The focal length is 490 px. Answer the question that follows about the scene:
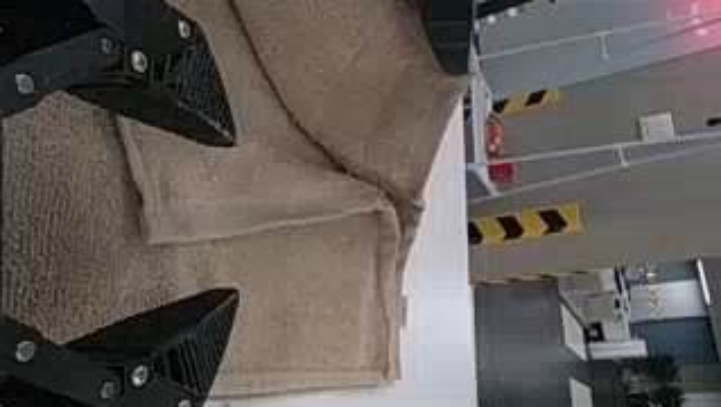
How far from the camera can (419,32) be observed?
0.883ft

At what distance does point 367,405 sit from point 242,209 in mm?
179

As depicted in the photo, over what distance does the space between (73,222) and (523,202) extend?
6.904 feet

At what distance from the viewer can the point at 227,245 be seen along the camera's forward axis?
0.259 meters

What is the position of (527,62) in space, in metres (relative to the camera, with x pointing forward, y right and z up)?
(2.455, 0.860, 0.726)

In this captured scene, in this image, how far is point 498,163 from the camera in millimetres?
1884

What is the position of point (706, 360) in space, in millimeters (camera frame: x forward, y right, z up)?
(11923, 9144, -4161)

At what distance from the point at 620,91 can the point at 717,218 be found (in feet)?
2.240

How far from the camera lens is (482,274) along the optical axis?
274.3 cm

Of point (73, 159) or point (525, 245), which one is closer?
point (73, 159)

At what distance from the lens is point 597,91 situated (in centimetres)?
216.7

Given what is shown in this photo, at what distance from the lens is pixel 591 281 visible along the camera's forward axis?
640.3 cm

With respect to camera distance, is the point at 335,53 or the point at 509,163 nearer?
the point at 335,53

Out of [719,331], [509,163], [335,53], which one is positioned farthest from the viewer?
[719,331]

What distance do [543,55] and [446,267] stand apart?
2229 millimetres

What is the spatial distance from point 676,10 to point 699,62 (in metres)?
0.357

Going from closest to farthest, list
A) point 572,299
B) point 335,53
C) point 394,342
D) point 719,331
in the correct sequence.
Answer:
point 335,53, point 394,342, point 572,299, point 719,331

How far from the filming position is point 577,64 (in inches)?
90.04

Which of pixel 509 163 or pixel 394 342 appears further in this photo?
pixel 509 163

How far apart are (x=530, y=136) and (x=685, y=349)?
530.21 inches

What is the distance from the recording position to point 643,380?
12502 mm

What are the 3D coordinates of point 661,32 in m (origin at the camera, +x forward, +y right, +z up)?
(1.989, 1.291, 0.736)

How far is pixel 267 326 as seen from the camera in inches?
10.45
